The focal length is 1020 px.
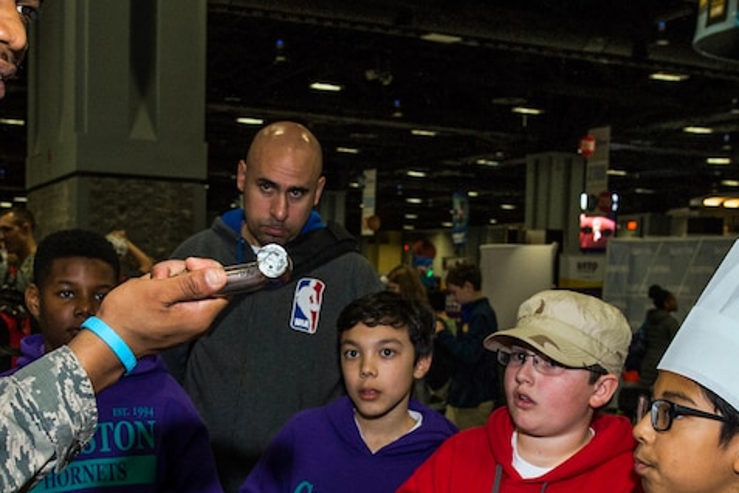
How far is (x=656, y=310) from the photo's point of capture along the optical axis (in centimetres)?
996

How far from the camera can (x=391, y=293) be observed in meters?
2.76

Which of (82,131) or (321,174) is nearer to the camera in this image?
(321,174)

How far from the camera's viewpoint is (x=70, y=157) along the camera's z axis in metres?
7.13

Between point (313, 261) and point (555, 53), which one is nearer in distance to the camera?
point (313, 261)

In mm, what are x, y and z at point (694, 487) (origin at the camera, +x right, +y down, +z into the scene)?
(570, 422, 1745)

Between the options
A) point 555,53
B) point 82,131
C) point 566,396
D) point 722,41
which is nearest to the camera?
point 566,396

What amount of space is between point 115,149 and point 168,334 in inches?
240

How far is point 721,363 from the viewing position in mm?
1752

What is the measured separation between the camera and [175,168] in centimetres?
731

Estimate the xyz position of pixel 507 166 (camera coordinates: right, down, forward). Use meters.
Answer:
(3.56, -2.01, 26.67)

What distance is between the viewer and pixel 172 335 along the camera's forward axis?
4.21ft

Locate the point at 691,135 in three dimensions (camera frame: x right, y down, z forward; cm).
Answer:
(675, -228, 2169)

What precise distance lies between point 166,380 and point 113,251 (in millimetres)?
460

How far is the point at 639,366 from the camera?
33.0ft

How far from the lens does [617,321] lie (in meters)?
2.27

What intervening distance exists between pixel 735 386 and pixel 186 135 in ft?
20.1

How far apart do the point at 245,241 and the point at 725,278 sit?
196 centimetres

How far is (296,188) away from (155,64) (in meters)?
4.28

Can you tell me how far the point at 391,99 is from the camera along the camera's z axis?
1887 centimetres

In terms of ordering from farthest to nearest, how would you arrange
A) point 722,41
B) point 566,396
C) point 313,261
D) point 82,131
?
1. point 722,41
2. point 82,131
3. point 313,261
4. point 566,396

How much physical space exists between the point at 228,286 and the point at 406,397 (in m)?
1.50

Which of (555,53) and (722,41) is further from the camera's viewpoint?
(555,53)
